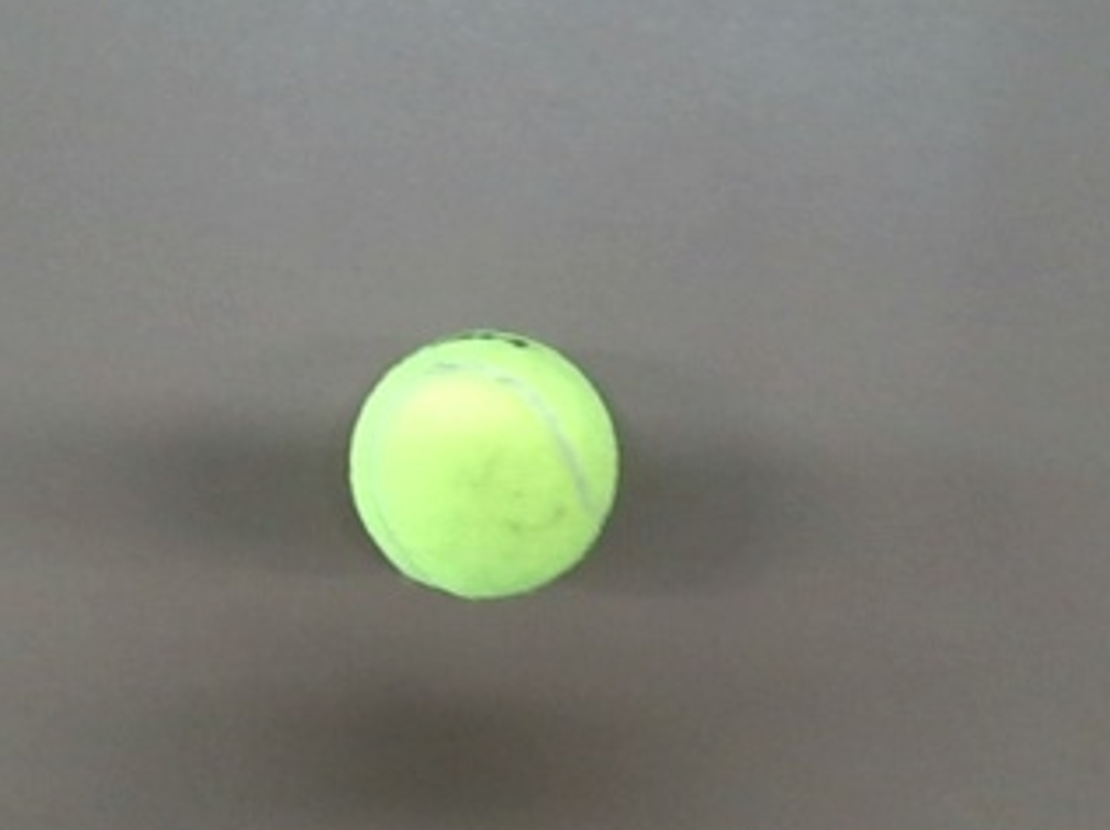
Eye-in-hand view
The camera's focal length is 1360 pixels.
Q: Give me the width of the tennis ball, please. In m, please. Reply in plain English.
A: The tennis ball has a width of 0.064 m.
